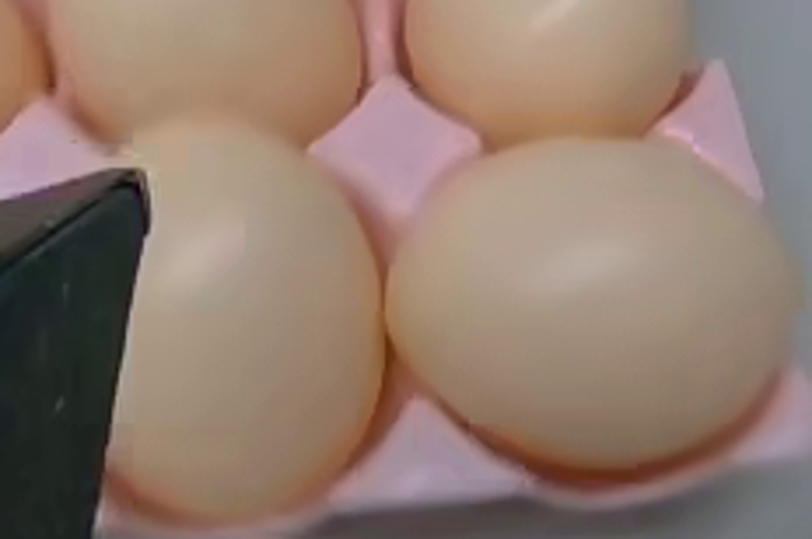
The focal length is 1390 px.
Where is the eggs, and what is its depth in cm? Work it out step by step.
Position in the image: (589, 299)
Opposite edges: (386, 304), (799, 304)
Size in pixels = 799 - 386 = 413 px
Physical size ~ 4.8 cm
Distance = focal length * physical size / size in pixels = 1390 * 4.8 / 413 = 16.2 cm
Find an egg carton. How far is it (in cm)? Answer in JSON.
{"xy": [390, 159], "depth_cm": 17.4}
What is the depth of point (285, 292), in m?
0.15
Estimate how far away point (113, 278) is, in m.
0.09
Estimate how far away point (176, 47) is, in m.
0.17
